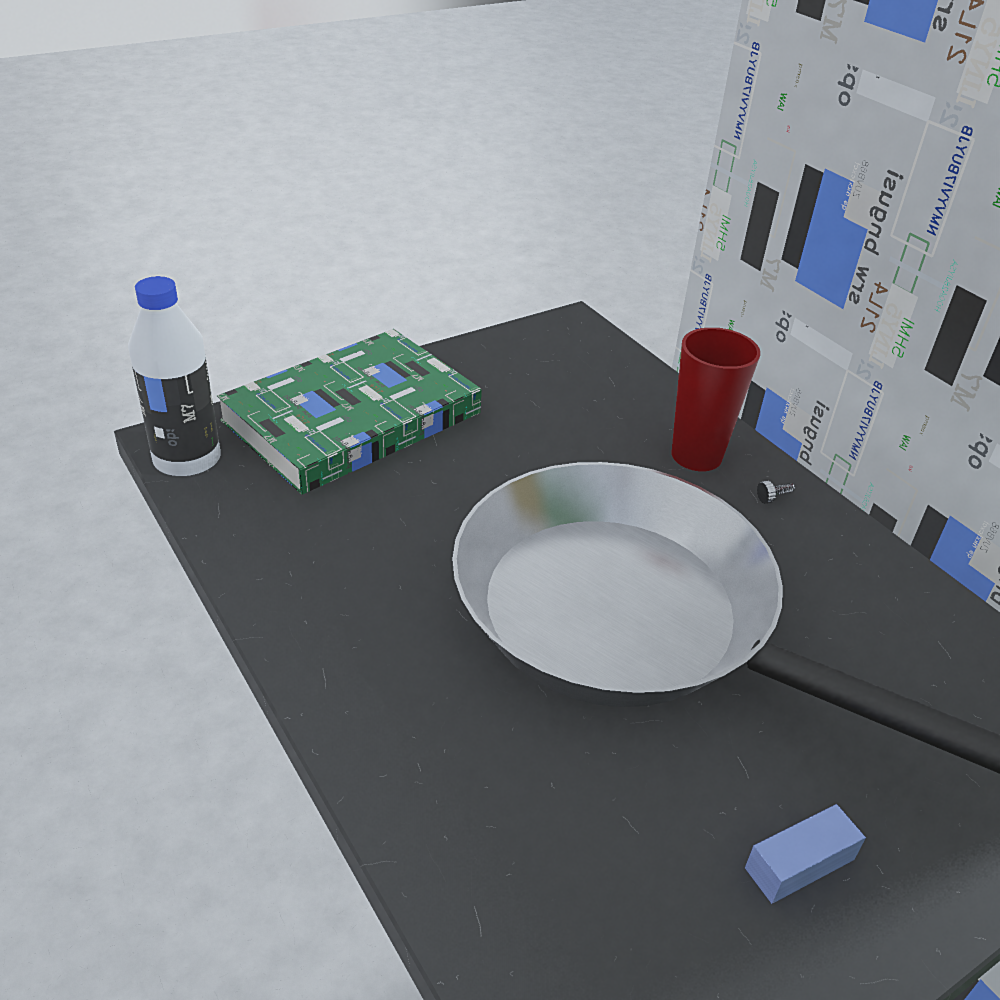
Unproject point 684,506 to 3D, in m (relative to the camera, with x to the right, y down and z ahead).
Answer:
(0.149, 0.005, 0.811)

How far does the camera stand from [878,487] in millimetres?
1070

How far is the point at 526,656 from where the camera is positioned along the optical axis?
2.340 ft

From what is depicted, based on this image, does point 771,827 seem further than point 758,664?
No

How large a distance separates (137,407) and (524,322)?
62.13 inches

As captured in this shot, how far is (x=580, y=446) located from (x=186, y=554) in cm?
35.7

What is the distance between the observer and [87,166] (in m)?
3.446

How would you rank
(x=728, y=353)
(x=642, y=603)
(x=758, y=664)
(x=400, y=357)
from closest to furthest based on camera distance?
(x=758, y=664) < (x=642, y=603) < (x=728, y=353) < (x=400, y=357)

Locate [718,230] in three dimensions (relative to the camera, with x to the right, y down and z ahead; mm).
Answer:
(251, -310, 1153)

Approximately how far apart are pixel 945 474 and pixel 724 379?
315 mm

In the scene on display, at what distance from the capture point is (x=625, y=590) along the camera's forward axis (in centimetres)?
77.0

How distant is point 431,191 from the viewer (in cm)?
343.7

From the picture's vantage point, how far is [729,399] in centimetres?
83.9

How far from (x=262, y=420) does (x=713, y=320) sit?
1.936ft

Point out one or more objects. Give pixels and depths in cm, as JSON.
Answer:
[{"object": "block", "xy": [804, 853], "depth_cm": 58.1}, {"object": "book", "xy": [348, 408], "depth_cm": 89.5}]

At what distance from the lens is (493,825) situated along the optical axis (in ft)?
2.011

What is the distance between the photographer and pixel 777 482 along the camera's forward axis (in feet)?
2.919

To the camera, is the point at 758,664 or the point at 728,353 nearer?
the point at 758,664
